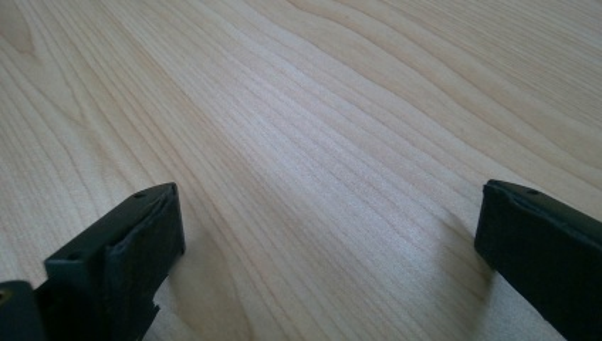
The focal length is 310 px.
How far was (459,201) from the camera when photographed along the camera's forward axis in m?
0.10

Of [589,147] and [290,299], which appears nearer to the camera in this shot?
[290,299]

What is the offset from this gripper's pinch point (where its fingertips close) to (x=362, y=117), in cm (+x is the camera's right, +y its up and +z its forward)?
(1.5, 2.7, 0.7)

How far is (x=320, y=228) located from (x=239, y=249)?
0.086 feet

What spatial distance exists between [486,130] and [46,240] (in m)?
0.16

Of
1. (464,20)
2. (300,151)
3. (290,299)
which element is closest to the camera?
(290,299)

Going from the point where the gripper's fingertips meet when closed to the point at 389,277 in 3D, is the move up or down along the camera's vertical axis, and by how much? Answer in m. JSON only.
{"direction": "down", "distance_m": 0.026}

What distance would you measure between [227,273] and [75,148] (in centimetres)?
7.5

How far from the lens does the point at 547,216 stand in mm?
65

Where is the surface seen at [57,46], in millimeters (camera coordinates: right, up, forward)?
(-110, 56, 138)

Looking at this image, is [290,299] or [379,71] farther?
[379,71]

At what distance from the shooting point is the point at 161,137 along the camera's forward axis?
0.378 ft

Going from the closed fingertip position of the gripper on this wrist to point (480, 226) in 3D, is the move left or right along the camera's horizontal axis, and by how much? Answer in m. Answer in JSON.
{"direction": "right", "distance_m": 0.040}

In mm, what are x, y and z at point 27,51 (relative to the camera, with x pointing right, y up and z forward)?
(-122, 53, 137)

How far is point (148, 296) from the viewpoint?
66mm

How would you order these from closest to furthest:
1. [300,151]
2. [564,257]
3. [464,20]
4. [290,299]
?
[564,257]
[290,299]
[300,151]
[464,20]

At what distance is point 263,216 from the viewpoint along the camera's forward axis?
0.332ft

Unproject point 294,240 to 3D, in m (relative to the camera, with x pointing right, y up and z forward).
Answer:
(-0.002, -0.022, 0.097)

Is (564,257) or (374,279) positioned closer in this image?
(564,257)

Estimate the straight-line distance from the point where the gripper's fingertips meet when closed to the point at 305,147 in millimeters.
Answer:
16

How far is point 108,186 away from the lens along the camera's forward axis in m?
0.11

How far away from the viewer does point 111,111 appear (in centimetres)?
12.1

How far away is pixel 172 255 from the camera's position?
79mm

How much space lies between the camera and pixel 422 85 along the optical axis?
0.13 m

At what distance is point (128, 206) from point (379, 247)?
7.1 cm

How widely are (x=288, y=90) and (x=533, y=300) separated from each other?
10.1 cm
